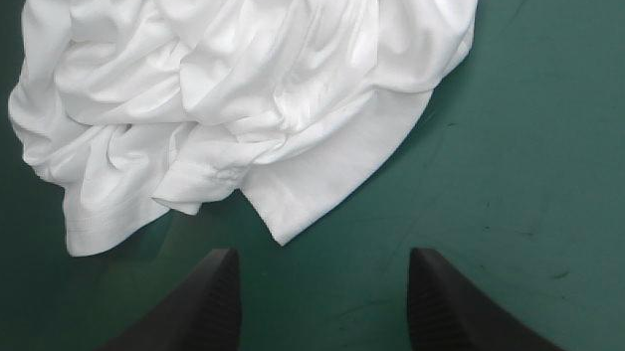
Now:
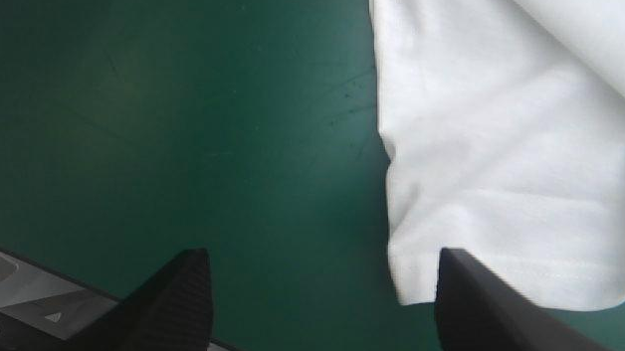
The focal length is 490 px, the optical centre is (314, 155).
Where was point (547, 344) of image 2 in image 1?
on the gripper
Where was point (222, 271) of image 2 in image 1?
out of view
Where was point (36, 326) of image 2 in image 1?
out of view
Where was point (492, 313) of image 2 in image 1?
on the gripper
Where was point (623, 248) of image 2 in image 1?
out of view
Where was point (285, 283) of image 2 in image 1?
out of view
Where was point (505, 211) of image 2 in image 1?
out of view
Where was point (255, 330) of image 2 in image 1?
out of view
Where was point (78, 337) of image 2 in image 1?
on the gripper
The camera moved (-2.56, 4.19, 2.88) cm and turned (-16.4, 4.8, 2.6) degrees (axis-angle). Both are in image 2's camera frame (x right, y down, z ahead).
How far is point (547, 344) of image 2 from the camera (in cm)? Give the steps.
Same point in image 1: it moves with the camera, so can't triangulate
Depth by eye ≈ 7.7 cm
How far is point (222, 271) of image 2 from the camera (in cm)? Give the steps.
Same point in image 1: out of view, so can't triangulate
Depth by eye ≈ 26.1 cm
